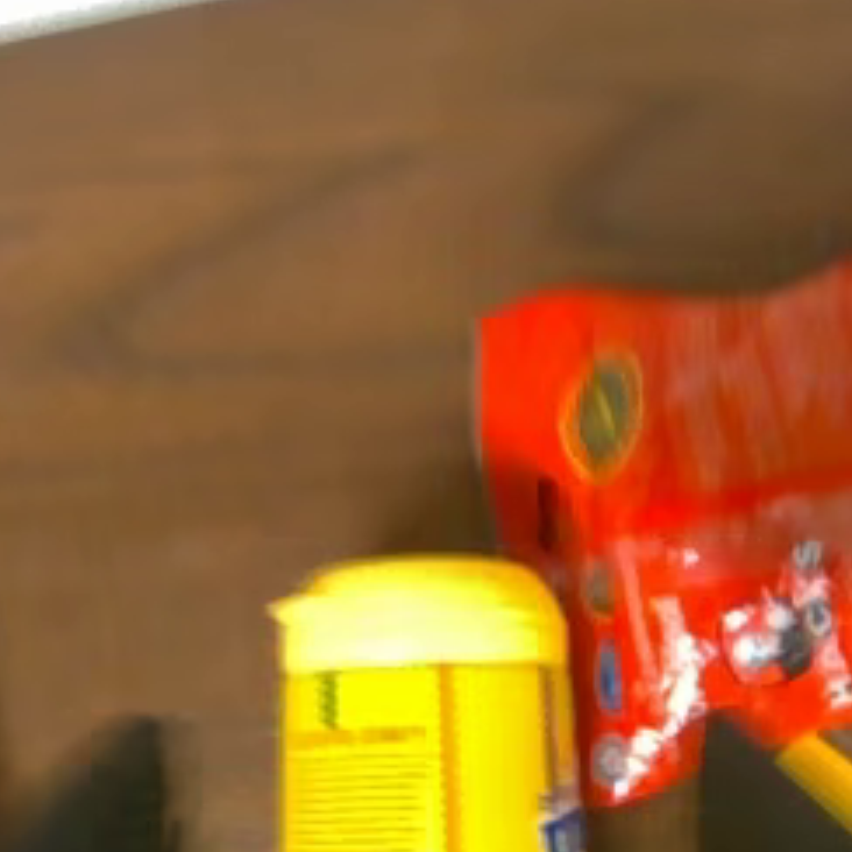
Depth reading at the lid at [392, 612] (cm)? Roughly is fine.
Approximately 21 cm
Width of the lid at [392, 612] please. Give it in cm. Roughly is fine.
Approximately 2 cm
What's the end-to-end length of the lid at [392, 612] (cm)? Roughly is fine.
Approximately 5 cm
